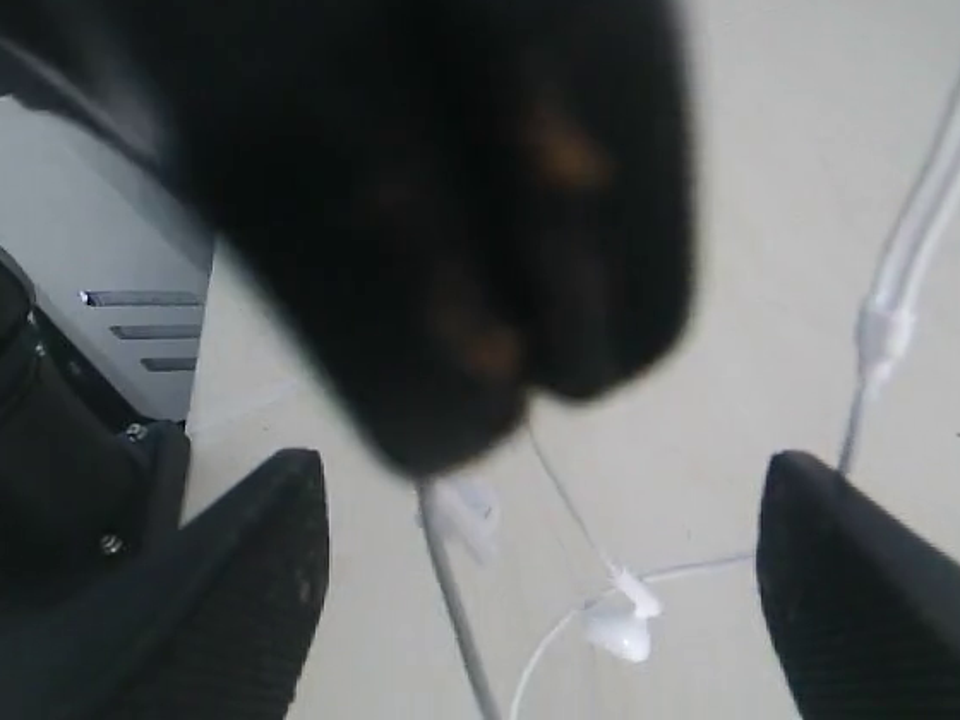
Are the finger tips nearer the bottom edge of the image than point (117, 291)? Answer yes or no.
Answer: Yes.
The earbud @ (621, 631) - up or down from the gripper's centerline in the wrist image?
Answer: Down, toward the earbud @ (621, 631).
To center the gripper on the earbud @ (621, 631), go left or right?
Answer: Confirmed: right.
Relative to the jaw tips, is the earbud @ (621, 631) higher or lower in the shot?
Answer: The earbud @ (621, 631) is lower in the shot.
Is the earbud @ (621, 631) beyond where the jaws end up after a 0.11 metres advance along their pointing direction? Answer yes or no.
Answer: Yes
